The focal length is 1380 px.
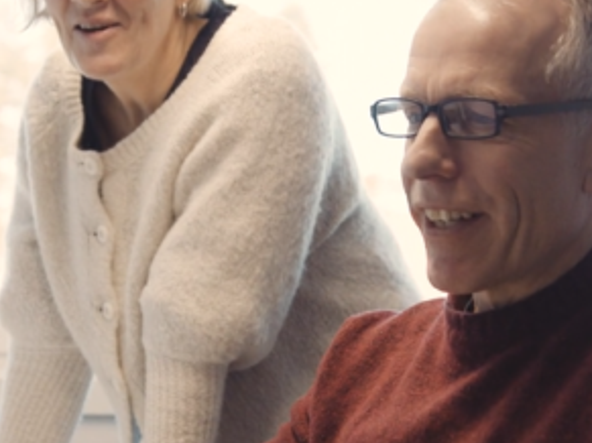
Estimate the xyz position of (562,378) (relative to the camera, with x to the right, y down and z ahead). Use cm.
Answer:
(20, 12, 106)

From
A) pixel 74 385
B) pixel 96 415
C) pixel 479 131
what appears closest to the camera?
pixel 479 131

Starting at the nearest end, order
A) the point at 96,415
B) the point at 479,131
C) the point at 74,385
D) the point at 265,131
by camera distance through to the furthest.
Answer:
the point at 479,131 < the point at 265,131 < the point at 74,385 < the point at 96,415

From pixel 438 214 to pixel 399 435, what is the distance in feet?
0.61

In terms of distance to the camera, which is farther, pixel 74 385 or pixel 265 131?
pixel 74 385

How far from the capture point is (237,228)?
1.51m

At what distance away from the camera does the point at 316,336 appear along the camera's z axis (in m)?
1.70

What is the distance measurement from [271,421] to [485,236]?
62 centimetres

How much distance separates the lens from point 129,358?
164 centimetres

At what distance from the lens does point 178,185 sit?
1.58 metres

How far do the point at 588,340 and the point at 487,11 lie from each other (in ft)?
0.90

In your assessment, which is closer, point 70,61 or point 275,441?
point 275,441

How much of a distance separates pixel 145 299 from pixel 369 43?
1332mm

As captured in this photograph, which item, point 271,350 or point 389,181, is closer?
point 271,350

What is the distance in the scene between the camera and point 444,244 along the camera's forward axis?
1163 millimetres

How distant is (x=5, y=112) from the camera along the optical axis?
2.68 m

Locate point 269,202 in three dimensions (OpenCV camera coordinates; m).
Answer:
(-0.03, -0.02, 1.52)

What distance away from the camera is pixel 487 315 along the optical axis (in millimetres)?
1137

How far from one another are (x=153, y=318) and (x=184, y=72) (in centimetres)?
31

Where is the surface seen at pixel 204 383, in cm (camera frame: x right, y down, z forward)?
(-10, 18, 154)

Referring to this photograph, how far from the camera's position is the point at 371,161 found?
277 centimetres

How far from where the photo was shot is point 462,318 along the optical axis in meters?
1.16

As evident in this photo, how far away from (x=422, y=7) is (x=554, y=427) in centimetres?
42
